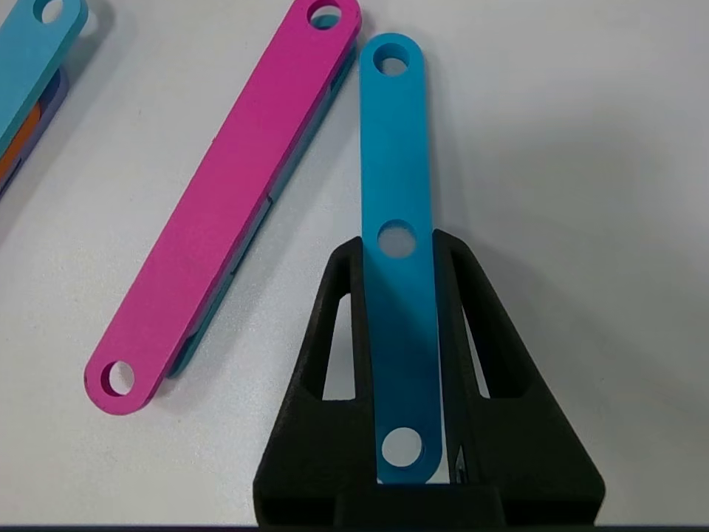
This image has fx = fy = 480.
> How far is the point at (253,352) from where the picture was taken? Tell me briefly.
Along the camera's viewing axis, the point at (253,352) is 13.6 cm out.
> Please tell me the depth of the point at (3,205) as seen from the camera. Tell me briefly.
Seen from the camera, the point at (3,205) lies at a depth of 15.1 cm.
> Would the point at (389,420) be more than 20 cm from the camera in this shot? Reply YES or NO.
NO.
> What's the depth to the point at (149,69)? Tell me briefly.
From the lens, the point at (149,69) is about 15.1 cm away.
